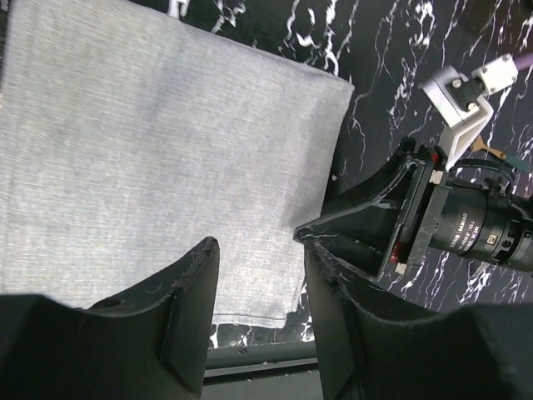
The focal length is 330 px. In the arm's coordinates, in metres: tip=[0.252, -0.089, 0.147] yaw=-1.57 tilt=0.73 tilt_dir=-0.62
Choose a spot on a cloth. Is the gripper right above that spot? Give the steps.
Cloth: at (156, 135)
Spot straight below the gripper: (186, 182)
Error right in the picture ≈ -0.022 m
Error up in the picture ≈ 0.039 m
Picture right, in the arm's axes = (cos(yaw), sin(yaw)) = (cos(-1.57), sin(-1.57)) = (0.001, -1.000)
Picture up, in the arm's axes = (-sin(yaw), cos(yaw)) = (1.000, 0.001)
Move = error right × picture right + error up × picture up = -0.022 × (0.001, -1.000) + 0.039 × (1.000, 0.001) = (0.039, 0.022) m
Goal = tip + move = (0.252, -0.089) + (0.039, 0.022) = (0.291, -0.067) m
Distance to move = √(0.039² + 0.022²) = 0.045 m
Lined up (within 0.02 m)? 0.045 ≥ 0.02, so no
